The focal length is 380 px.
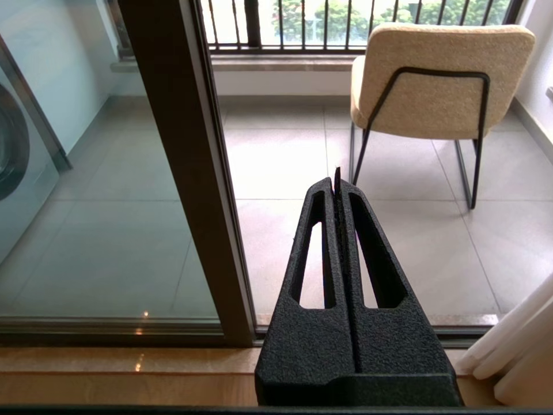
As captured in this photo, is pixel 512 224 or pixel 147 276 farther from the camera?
pixel 512 224

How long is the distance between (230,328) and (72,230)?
1.513 feet

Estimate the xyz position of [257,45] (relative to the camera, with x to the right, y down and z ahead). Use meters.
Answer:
(-0.113, -0.952, 2.231)

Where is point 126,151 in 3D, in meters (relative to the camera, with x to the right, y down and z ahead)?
(-0.246, -0.091, 0.633)

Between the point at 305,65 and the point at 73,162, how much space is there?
1.720 m

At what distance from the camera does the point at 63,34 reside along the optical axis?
1.633ft

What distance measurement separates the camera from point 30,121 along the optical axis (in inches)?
24.05

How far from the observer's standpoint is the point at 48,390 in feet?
3.516

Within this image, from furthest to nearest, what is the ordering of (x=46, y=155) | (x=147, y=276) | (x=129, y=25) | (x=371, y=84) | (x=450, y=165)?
(x=450, y=165) → (x=371, y=84) → (x=147, y=276) → (x=46, y=155) → (x=129, y=25)

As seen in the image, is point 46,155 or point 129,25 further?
point 46,155

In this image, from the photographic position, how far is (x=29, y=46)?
0.516 metres

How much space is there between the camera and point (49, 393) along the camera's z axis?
3.494ft

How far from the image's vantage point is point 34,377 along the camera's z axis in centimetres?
110.6

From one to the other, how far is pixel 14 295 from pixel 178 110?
84.5 cm

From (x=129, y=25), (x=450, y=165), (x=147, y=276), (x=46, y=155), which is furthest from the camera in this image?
(x=450, y=165)

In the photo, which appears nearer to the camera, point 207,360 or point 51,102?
point 51,102

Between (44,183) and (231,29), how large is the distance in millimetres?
1769

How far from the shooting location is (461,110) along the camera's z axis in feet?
4.178

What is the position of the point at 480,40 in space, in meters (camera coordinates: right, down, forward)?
(0.594, -0.489, 1.056)

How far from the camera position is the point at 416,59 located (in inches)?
45.26

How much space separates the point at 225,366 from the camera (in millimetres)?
1076

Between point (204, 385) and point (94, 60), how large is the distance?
0.865 meters

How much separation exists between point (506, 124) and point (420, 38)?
4.162 feet
